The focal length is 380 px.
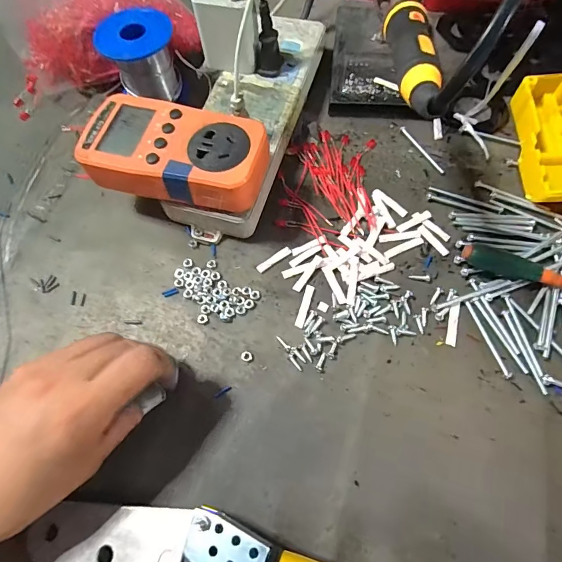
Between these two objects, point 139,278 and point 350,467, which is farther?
point 139,278

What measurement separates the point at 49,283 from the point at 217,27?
0.243 m

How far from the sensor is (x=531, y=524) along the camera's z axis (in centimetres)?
21.8

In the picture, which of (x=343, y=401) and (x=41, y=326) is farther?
(x=41, y=326)

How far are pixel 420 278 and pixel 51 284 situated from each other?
27.9cm

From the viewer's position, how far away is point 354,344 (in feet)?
0.859

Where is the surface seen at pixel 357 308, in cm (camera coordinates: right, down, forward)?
(5.4, 2.0, 27.0)

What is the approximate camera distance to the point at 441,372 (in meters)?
0.253

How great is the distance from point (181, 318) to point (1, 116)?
28.9cm

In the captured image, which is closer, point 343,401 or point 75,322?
point 343,401

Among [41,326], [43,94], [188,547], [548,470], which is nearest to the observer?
[188,547]

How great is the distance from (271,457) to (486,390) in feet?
0.474

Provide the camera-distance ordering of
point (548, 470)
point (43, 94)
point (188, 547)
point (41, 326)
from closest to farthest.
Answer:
point (188, 547) → point (548, 470) → point (41, 326) → point (43, 94)

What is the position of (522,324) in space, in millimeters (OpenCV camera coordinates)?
(163, 29, 260)

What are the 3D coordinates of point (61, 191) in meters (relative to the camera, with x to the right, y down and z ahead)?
(-0.191, -0.078, 0.325)

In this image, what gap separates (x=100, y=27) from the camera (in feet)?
1.025

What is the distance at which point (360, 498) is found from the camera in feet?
0.741

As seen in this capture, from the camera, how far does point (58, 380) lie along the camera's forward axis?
0.607 ft

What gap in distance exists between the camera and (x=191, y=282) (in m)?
0.282

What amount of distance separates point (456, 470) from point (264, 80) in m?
0.324

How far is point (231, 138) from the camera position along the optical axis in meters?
0.254

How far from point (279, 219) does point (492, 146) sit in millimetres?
192

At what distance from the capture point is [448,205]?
0.302 meters
